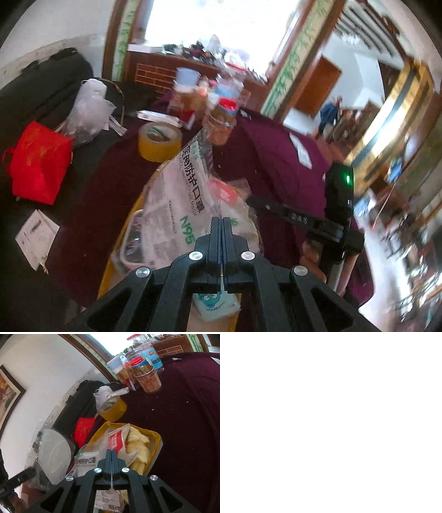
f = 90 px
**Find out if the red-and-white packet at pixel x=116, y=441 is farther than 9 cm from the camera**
Yes.

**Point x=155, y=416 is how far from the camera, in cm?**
~22.9 cm.

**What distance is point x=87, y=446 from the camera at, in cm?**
~26.4 cm.

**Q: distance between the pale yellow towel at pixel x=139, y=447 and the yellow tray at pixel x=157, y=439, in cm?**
~3.7 cm.

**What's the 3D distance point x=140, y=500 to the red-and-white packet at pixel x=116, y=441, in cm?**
~12.8 cm.

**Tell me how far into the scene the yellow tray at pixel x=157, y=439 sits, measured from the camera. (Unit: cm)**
~15.3 cm.

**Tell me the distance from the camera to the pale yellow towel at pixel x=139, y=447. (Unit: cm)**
~16.4 cm.

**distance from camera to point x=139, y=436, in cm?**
~17.7 cm.

